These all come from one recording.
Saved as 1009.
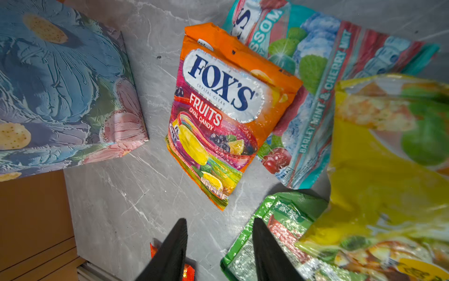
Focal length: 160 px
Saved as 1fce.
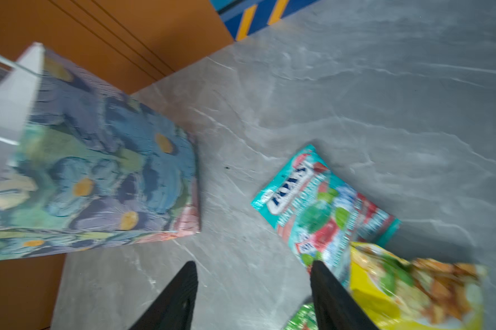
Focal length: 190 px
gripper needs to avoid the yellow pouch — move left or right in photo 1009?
Left.

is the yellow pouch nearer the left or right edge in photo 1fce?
Right.

